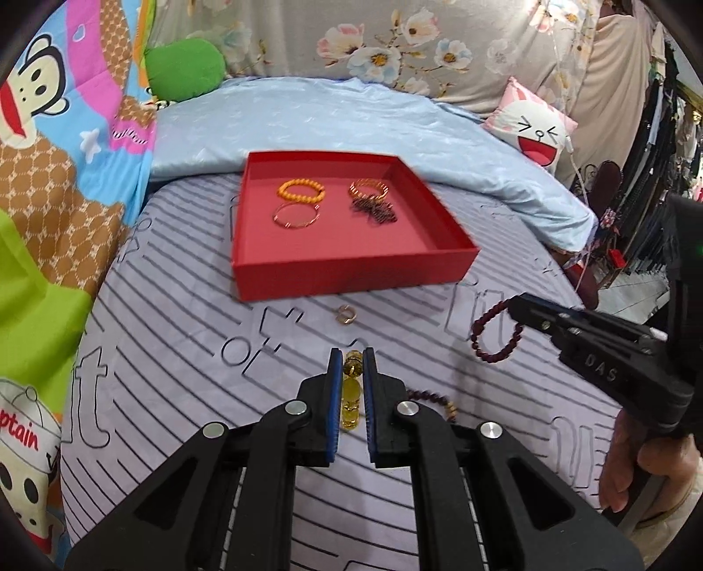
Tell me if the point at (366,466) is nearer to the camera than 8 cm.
no
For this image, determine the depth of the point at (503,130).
approximately 86.1 cm
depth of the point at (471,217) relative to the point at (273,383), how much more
approximately 21.7 cm
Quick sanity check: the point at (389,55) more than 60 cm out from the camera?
yes
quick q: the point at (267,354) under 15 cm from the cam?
no
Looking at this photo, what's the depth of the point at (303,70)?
approximately 82.8 cm
